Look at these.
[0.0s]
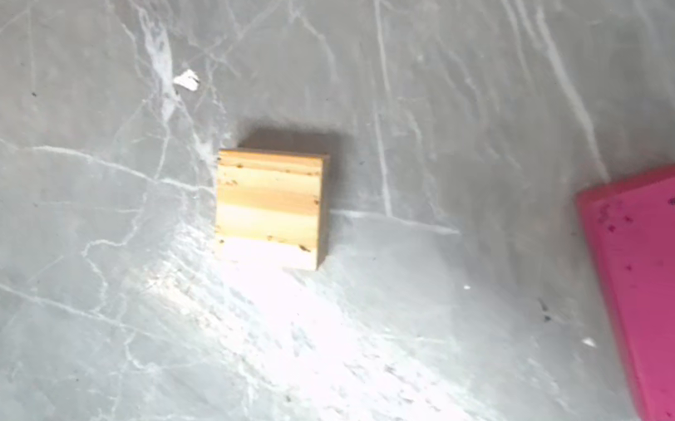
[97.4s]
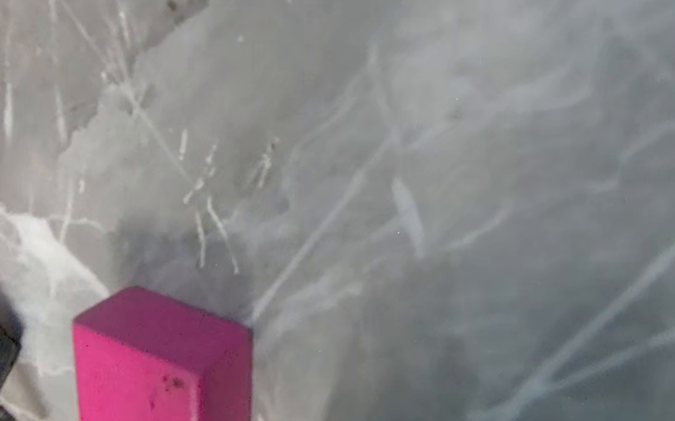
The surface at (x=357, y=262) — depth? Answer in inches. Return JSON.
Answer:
{"answer_in": 3.4}
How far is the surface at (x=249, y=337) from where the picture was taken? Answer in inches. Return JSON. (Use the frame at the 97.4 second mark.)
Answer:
{"answer_in": 3.9}
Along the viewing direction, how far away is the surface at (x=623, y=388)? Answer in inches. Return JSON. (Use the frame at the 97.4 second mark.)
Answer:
{"answer_in": 2.9}
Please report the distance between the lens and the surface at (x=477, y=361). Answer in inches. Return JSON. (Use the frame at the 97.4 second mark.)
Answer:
{"answer_in": 3.2}
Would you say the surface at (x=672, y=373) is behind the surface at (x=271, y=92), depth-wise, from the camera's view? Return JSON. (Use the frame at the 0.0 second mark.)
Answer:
{"answer": false}
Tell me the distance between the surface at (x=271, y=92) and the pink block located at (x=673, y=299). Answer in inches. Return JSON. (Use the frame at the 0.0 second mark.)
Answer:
{"answer_in": 4.6}
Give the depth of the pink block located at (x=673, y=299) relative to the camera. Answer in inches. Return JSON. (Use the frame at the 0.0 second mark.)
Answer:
{"answer_in": 5.4}
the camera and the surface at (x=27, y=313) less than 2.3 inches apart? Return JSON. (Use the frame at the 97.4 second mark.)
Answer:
{"answer": false}
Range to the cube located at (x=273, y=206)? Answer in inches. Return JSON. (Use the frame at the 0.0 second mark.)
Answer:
{"answer_in": 6.1}
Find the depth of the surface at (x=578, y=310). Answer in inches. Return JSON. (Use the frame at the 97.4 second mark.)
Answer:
{"answer_in": 2.9}
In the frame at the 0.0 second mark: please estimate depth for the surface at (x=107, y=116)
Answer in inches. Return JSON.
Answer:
{"answer_in": 6.9}
